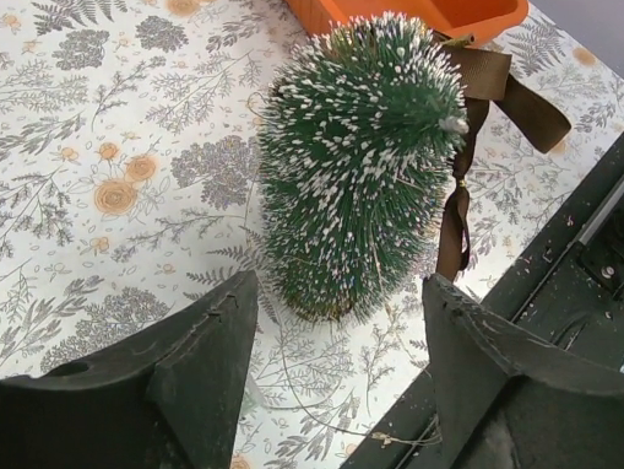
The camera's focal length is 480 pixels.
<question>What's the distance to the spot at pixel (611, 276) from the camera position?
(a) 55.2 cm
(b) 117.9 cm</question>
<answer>(a)</answer>
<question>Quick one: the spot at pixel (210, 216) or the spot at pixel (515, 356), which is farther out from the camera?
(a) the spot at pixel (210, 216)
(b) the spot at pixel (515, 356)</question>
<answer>(a)</answer>
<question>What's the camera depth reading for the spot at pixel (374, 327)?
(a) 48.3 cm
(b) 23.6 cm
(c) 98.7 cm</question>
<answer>(a)</answer>
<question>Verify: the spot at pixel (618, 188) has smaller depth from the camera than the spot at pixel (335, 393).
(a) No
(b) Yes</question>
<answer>(a)</answer>
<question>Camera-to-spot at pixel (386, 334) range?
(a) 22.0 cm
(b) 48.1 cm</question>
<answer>(b)</answer>
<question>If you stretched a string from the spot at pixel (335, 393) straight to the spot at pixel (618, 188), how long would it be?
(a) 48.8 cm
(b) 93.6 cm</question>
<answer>(a)</answer>
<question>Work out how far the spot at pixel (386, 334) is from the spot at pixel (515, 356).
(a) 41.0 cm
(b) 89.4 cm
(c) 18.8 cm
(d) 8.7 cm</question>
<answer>(a)</answer>
